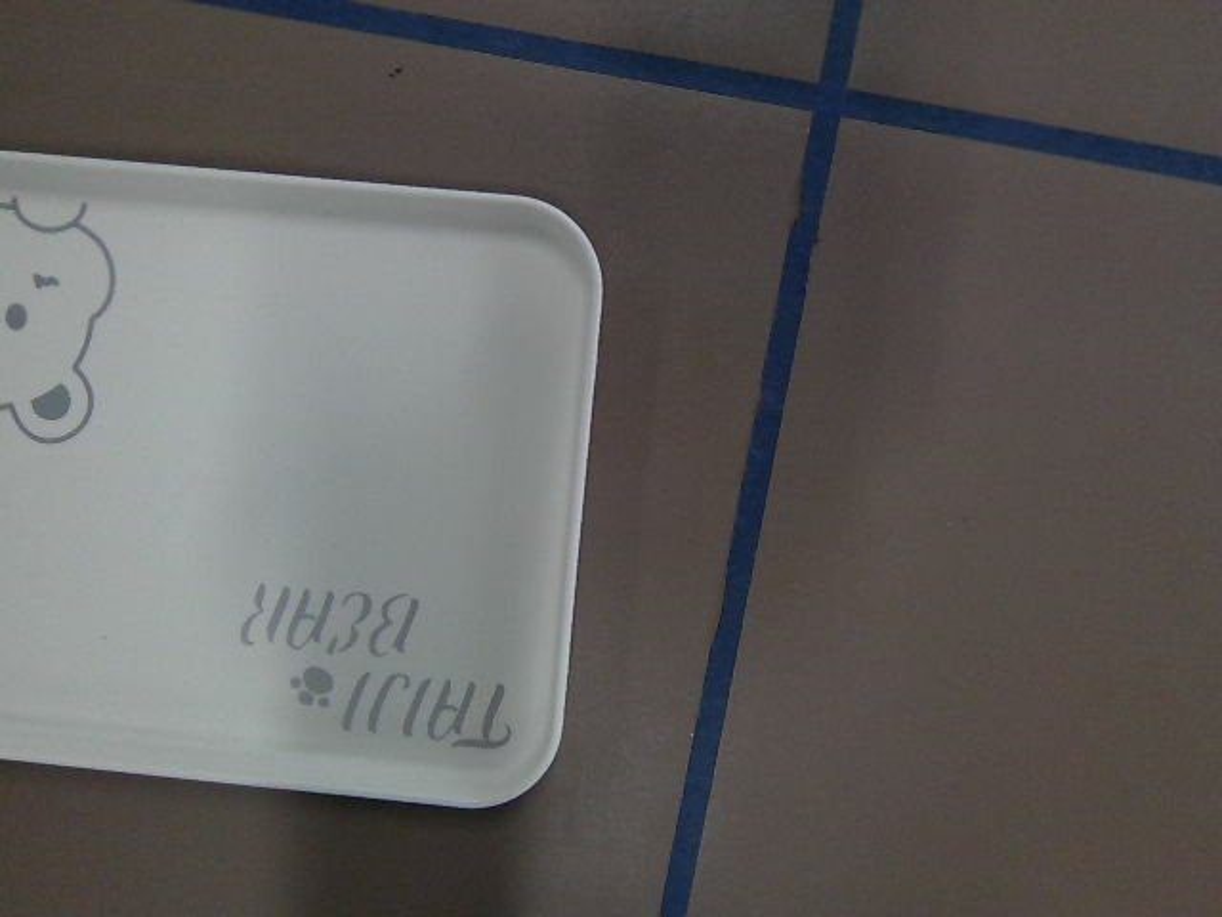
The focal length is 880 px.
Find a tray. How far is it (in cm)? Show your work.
Position in the image: (294, 400)
Opposite edges: (252, 783), (305, 178)
Size in the image = √((305 − 252)² + (783 − 178)²) = 607 px
Actual size ≈ 22.7 cm
Depth = focal length × actual size ÷ size in the image = 880 × 22.7 ÷ 607 = 32.9 cm
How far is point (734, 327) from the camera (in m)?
0.329
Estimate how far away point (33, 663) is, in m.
0.336
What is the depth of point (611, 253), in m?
0.328
